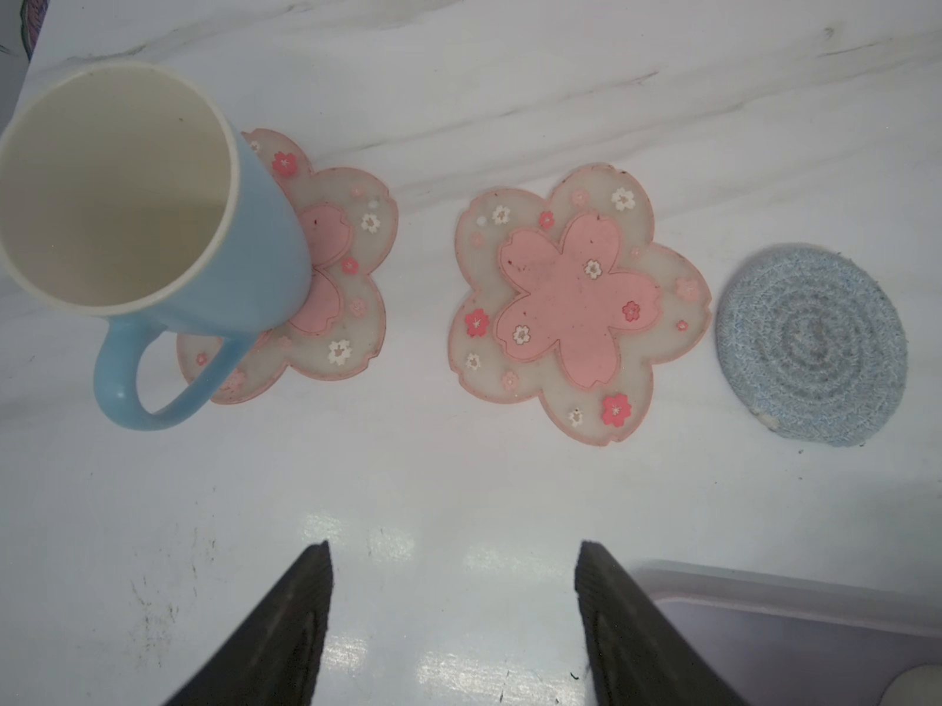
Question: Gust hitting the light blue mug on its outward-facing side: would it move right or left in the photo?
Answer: Right

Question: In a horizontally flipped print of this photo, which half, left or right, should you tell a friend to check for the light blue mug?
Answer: Right

